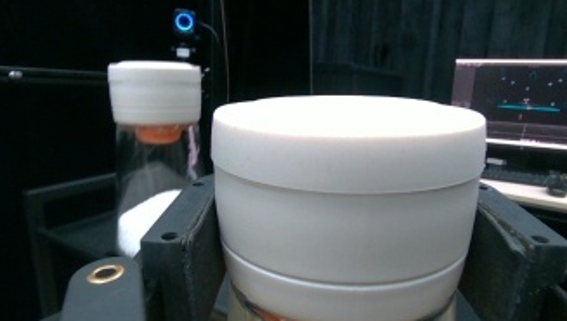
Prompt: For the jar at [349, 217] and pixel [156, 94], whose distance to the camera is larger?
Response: Pixel [156, 94] is further.

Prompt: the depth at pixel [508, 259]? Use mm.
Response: 69 mm or so.

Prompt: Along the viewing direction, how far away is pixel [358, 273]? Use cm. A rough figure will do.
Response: That's 6 cm.

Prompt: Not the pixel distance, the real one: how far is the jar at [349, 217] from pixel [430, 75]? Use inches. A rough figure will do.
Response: roughly 91 in

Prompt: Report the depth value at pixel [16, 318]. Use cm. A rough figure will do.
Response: The camera is 96 cm from pixel [16, 318].

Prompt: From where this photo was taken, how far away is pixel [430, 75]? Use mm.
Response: About 2156 mm.

